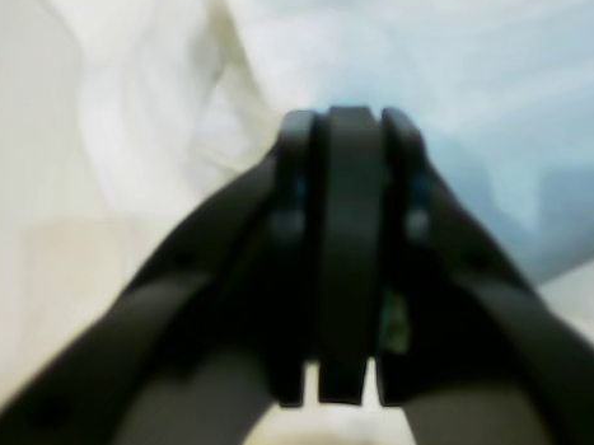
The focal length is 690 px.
Operator: What's the depth to the surface at (503, 407)? [m]
Robot: 0.072 m.
Operator: What's the depth to the surface at (43, 146)? [m]
Robot: 0.192 m.
Operator: What's the depth to the surface at (504, 328)? [m]
Robot: 0.074 m.
Operator: What's the depth to the surface at (160, 307)? [m]
Robot: 0.080 m.
Operator: What's the depth to the surface at (401, 216)? [m]
Robot: 0.099 m.
Operator: What's the depth to the surface at (514, 141)? [m]
Robot: 0.143 m.
